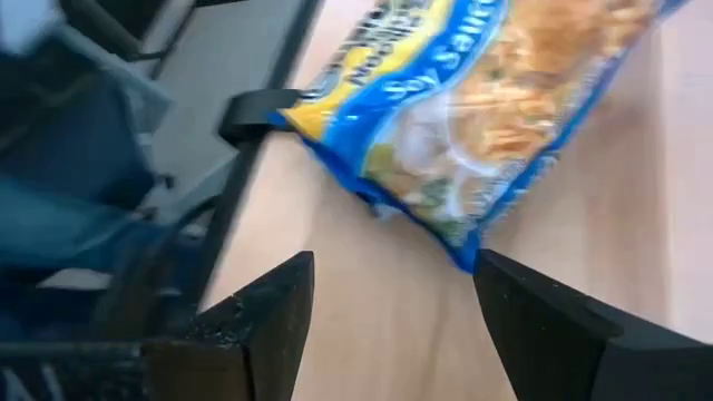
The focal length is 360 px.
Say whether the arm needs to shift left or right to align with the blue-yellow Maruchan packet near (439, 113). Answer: right
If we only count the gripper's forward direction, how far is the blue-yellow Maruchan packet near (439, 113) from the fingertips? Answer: roughly 3.9 cm
